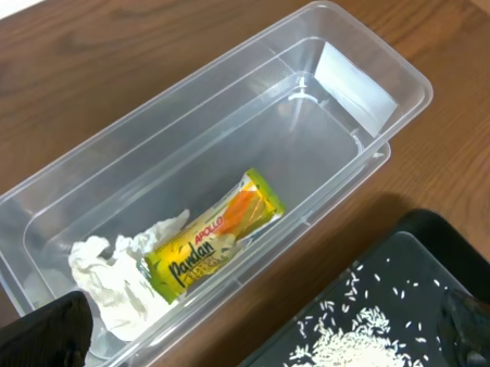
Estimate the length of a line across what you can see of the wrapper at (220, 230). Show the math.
Real size ≈ 12.7 cm
Edges: (152, 288), (270, 189)
Size in pixels = √((270 - 152)² + (288 - 189)²) = 154 px
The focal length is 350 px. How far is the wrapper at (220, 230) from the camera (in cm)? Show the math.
Distance = focal length × real size / size in pixels = 350 × 12.7 / 154 = 28.9 cm
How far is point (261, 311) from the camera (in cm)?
30.4
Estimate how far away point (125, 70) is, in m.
0.392
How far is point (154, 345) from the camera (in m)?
0.285
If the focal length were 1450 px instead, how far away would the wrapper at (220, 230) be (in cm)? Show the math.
Distance = focal length × real size / size in pixels = 1450 × 12.7 / 154 = 119.6 cm
